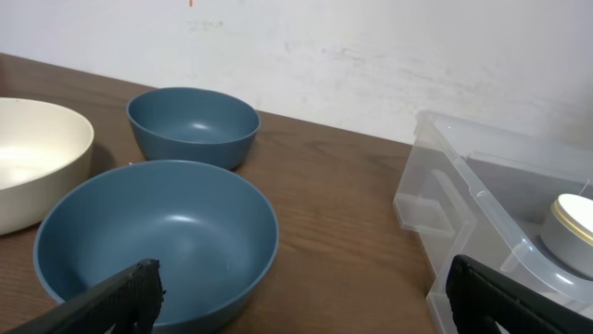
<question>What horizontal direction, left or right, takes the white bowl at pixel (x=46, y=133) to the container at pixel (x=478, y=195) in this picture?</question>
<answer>Right</answer>
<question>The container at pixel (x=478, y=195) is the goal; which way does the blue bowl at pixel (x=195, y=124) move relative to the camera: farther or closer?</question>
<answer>Closer</answer>
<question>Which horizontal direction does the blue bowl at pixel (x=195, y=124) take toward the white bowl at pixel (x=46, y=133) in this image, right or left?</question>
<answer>Left</answer>
